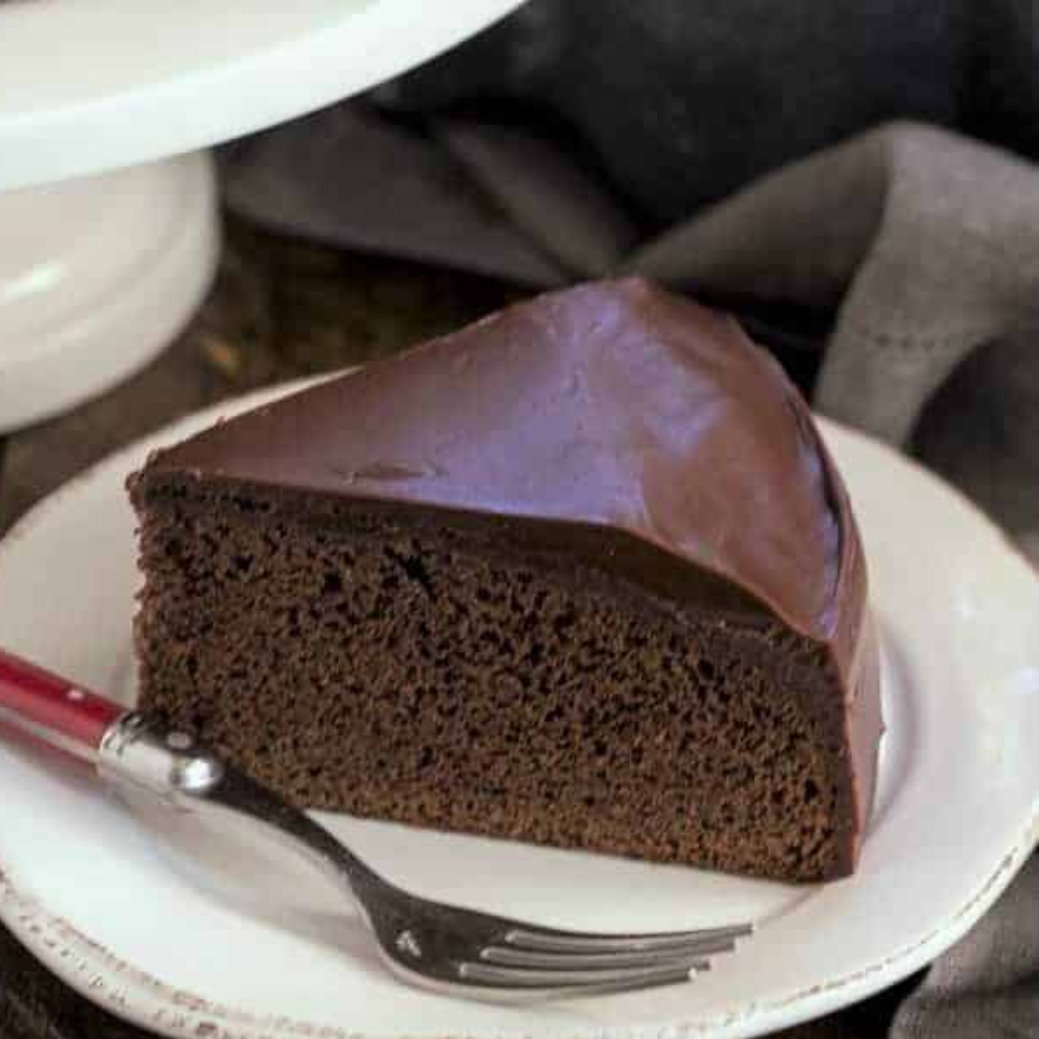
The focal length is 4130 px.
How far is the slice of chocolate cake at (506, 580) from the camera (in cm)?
73.2
